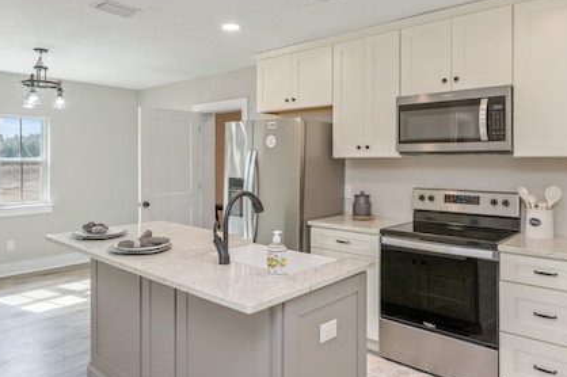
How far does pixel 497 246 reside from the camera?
263 centimetres

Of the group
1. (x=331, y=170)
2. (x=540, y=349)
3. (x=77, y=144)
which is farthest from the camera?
(x=77, y=144)

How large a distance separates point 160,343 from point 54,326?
199 centimetres

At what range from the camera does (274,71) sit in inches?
156

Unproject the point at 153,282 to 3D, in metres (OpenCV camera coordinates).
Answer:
(-0.67, 0.48, 2.24)

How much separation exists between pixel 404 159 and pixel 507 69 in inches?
41.6

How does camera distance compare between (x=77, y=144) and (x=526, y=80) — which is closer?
(x=526, y=80)

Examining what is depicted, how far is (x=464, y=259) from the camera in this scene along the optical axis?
272cm

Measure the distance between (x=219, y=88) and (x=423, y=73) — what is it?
2660 millimetres

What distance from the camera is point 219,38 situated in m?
3.60

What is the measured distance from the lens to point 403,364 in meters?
3.07

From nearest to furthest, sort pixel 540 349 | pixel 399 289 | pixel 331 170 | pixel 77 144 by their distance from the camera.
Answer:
pixel 540 349 → pixel 399 289 → pixel 331 170 → pixel 77 144

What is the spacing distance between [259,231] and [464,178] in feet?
5.38

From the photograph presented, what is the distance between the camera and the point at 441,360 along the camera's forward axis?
2876 millimetres

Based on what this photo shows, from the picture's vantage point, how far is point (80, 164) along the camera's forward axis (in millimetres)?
5704

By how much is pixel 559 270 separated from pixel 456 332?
71 cm

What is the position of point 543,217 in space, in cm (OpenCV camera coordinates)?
(161, 18, 281)

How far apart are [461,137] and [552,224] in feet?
2.55

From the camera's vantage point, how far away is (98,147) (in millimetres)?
5869

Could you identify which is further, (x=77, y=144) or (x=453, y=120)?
(x=77, y=144)

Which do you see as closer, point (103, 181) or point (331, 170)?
point (331, 170)

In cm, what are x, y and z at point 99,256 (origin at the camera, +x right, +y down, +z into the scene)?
(-94, 35, 219)

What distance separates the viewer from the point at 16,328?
3.58 meters
